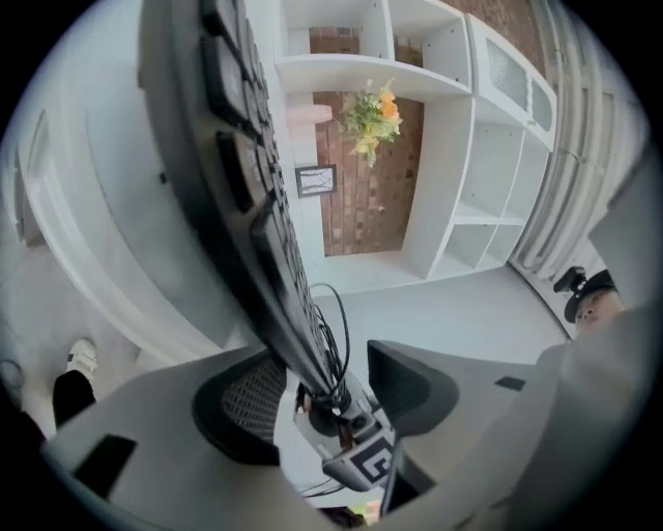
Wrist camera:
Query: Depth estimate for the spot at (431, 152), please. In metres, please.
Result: 0.437 meters
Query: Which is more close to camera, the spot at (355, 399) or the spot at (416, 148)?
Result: The spot at (355, 399)
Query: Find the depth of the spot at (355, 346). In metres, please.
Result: 0.695 meters
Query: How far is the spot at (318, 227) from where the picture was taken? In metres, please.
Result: 0.654 meters
